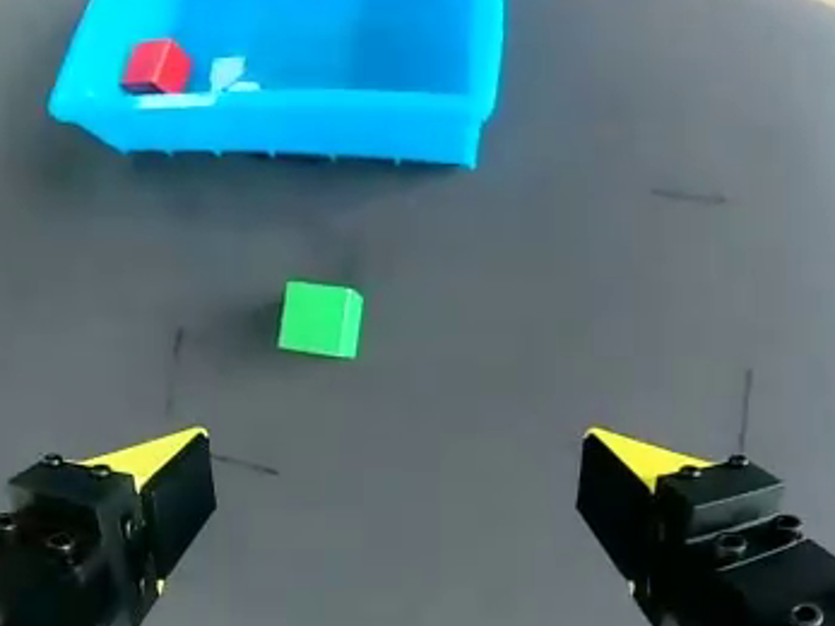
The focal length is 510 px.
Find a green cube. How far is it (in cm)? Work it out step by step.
Pixel: (323, 319)
Edge pixels: (317, 354), (325, 285)
Size in pixels = sqrt((325 - 317)^2 + (354 - 285)^2) = 69 px
Physical size ≈ 3.0 cm
Distance from the camera = focal length * physical size / size in pixels = 510 * 3.0 / 69 = 22.2 cm
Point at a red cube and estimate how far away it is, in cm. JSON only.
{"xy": [155, 63], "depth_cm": 25.2}
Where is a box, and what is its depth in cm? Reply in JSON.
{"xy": [285, 133], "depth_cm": 23.1}
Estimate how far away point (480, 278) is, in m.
0.243
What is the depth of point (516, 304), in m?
0.238
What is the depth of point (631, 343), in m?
0.228
